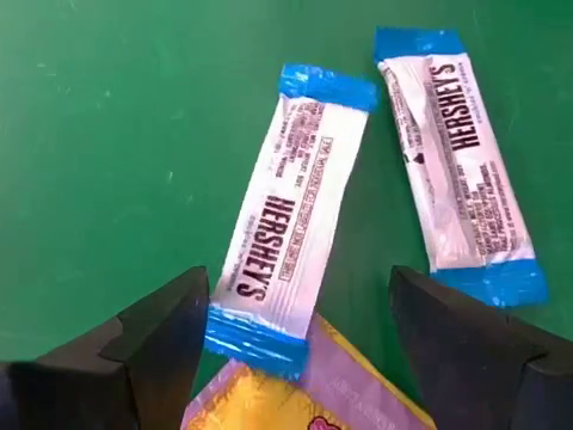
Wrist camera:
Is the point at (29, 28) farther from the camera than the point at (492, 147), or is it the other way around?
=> point at (29, 28)
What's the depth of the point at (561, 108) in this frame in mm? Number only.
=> 135
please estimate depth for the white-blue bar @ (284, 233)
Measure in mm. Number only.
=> 112
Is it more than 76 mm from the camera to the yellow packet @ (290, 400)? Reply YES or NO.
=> YES
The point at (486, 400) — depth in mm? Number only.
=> 69
